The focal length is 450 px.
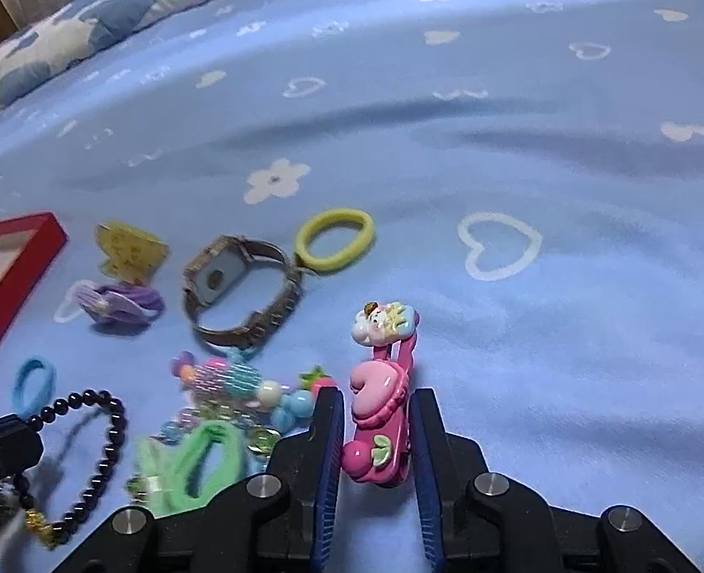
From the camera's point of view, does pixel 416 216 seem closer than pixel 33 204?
Yes

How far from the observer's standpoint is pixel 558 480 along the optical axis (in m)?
0.113

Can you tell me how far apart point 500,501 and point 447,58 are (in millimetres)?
349

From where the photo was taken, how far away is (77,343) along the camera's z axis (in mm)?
219

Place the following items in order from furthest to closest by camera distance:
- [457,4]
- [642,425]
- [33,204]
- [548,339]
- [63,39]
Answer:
[63,39] > [457,4] > [33,204] > [548,339] > [642,425]

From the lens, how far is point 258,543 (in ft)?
0.213

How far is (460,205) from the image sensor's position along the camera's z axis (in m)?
0.209

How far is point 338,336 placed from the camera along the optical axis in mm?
178

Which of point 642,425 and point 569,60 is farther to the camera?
point 569,60

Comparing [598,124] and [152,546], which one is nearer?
[152,546]

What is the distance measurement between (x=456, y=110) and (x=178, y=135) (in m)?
0.238

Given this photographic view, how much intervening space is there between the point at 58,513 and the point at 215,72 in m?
0.452

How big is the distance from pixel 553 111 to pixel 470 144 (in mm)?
63

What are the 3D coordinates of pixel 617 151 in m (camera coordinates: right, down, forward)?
(0.143, -0.073, 0.202)

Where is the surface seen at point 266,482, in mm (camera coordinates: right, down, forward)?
(-16, 37, 78)

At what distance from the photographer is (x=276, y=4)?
1.953 feet

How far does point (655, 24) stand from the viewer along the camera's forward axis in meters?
0.301

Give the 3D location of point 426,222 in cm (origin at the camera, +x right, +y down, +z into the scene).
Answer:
(3.5, -3.0, 20.8)

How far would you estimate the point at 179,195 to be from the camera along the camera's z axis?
28.9 cm

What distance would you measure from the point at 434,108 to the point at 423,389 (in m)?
0.216

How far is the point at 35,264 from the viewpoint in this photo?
273mm

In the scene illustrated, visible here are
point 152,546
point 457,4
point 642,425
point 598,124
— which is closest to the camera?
point 152,546

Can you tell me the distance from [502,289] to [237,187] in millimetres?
182
